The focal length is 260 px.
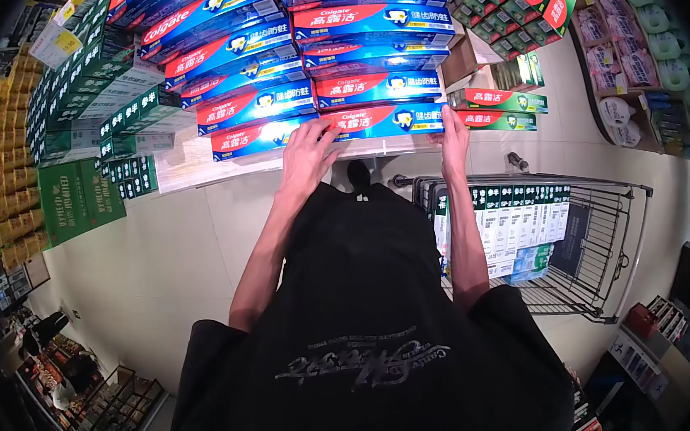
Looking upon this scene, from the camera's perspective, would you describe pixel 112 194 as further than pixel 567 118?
Yes

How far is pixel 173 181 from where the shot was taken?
597mm

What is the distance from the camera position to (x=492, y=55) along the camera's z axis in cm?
35.4

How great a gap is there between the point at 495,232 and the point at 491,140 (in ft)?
3.007

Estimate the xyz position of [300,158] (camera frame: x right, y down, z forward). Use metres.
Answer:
(-0.071, -0.092, 0.398)

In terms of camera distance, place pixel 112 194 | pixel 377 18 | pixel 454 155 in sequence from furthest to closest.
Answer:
pixel 112 194 > pixel 454 155 > pixel 377 18

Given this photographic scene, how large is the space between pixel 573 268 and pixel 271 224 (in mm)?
1080

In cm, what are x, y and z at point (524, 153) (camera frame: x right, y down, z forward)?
(117.9, -42.3, 133.6)

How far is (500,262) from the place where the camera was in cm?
76.2

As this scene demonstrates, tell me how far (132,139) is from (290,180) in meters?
0.408

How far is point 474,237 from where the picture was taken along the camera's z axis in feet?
1.309

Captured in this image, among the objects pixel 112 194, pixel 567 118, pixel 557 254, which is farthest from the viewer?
pixel 112 194

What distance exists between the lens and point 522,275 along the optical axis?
797 mm

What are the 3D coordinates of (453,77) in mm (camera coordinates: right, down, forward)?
(254, -328, 496)

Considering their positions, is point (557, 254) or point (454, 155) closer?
point (454, 155)

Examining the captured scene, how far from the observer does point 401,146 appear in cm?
54.8

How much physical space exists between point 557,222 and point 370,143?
0.781 m

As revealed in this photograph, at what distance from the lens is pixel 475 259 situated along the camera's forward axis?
15.31 inches

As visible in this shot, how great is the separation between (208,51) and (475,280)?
0.587 m

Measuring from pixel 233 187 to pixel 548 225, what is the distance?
1.628 meters

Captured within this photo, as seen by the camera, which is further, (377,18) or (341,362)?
(377,18)

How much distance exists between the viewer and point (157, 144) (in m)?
0.503

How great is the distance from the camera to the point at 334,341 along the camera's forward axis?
0.234 meters
